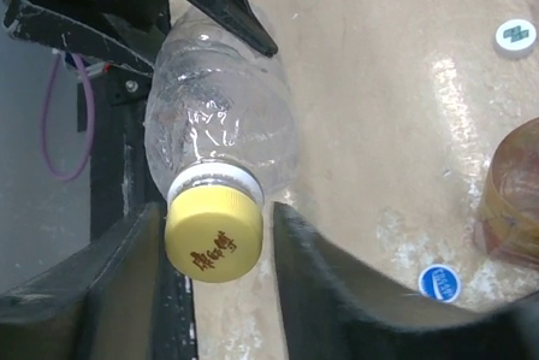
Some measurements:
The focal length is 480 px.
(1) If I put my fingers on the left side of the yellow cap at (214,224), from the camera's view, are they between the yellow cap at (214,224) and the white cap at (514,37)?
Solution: No.
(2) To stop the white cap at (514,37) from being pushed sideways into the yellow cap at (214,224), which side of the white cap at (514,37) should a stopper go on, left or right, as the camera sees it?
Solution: Left.
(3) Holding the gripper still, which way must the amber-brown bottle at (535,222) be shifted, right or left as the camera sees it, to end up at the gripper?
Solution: Left.
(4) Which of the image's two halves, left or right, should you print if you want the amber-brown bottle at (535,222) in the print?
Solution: Right.
